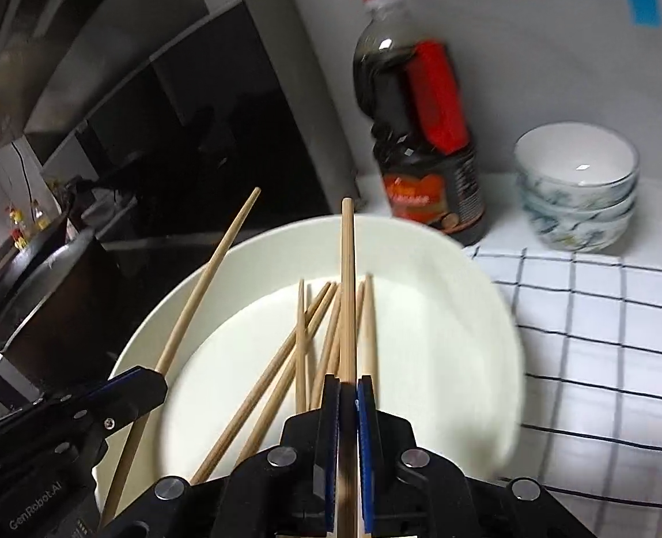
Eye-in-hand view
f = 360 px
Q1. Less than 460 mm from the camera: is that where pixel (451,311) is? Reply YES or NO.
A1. YES.

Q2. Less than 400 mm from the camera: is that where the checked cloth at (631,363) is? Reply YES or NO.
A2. YES.

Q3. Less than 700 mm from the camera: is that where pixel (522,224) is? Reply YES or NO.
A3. YES.

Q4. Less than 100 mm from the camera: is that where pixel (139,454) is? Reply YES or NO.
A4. NO.

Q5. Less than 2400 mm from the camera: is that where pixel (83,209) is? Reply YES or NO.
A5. YES.

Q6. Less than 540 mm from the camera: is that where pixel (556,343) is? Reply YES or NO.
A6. YES.

